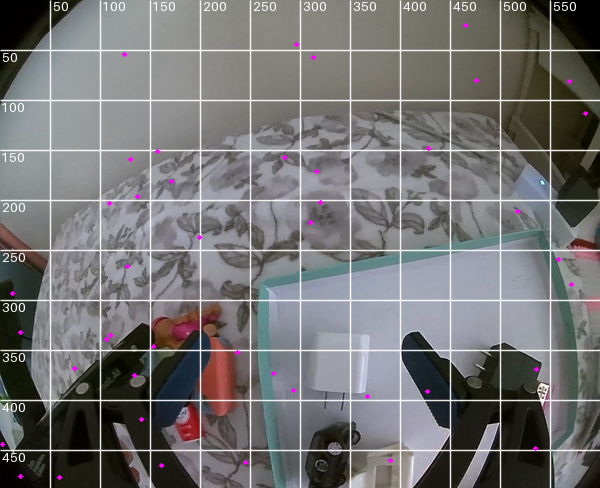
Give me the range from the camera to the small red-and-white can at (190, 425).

15.3 cm.

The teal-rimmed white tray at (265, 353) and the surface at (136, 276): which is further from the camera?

The farther one is the surface at (136, 276).

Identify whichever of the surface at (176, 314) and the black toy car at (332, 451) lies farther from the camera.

The surface at (176, 314), I'd say.

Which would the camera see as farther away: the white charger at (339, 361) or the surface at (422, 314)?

The farther one is the surface at (422, 314).

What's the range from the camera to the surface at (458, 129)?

Roughly 25.1 cm.

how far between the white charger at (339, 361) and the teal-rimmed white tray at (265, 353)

About 5.5 cm, straight-line.

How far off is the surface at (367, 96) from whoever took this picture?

30.3 cm, roughly.

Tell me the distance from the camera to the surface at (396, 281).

Estimated at 18.3 cm.

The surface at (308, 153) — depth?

It's roughly 27.4 cm from the lens.

